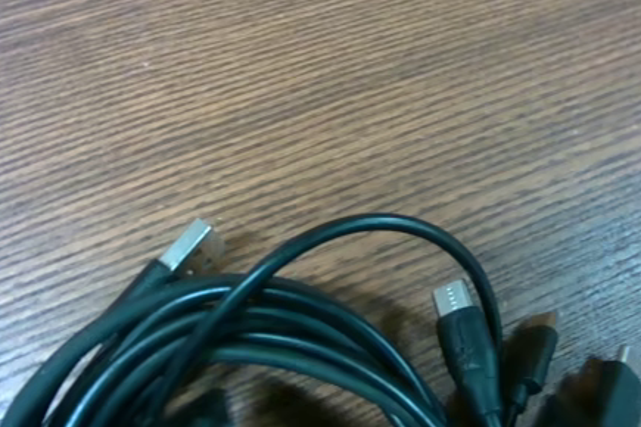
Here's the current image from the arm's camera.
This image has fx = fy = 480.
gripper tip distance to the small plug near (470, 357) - 21 millimeters
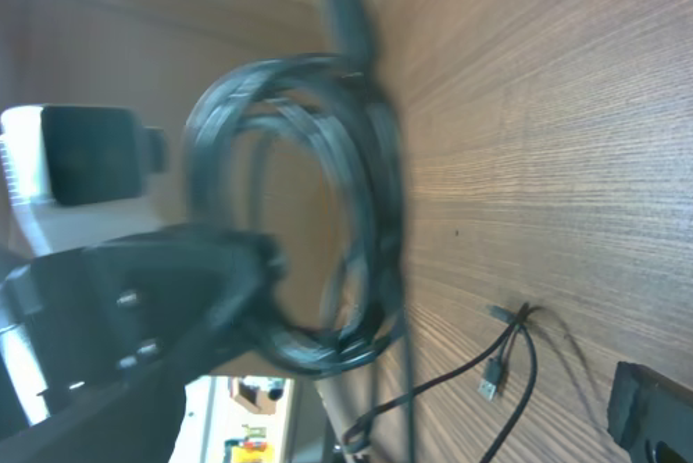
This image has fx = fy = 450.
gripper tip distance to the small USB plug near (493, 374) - 277 millimeters
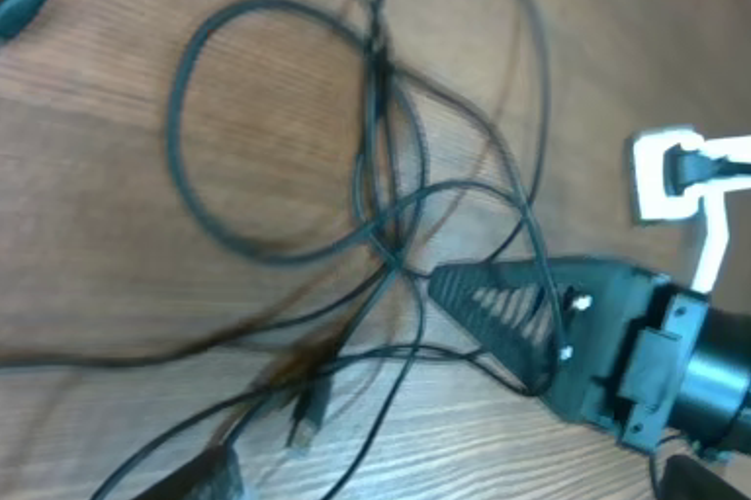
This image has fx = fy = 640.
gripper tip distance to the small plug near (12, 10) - 186 millimeters
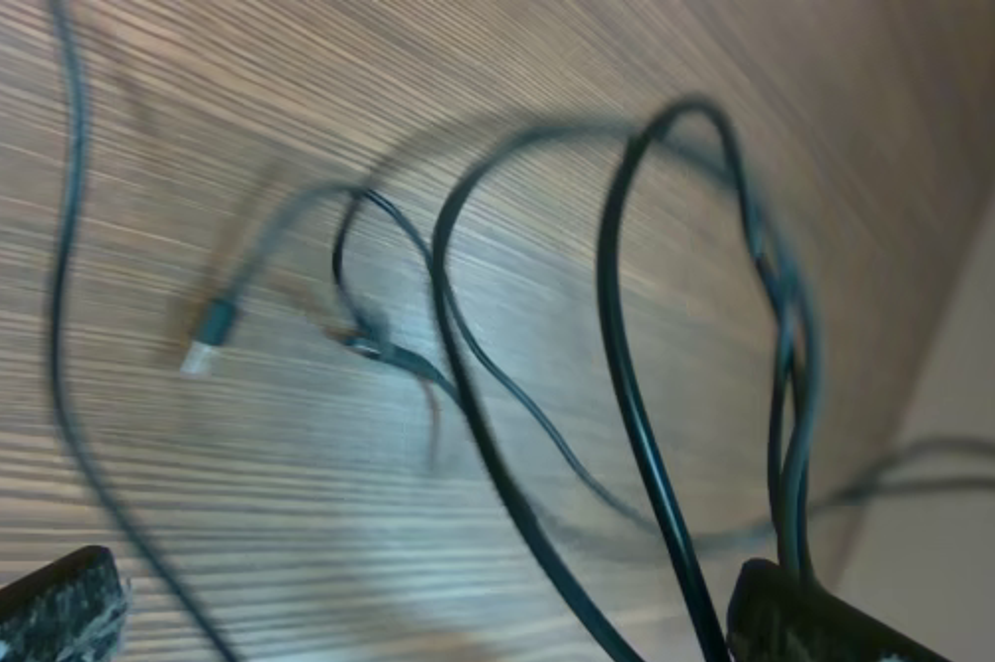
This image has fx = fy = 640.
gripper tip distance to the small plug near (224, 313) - 169 millimeters
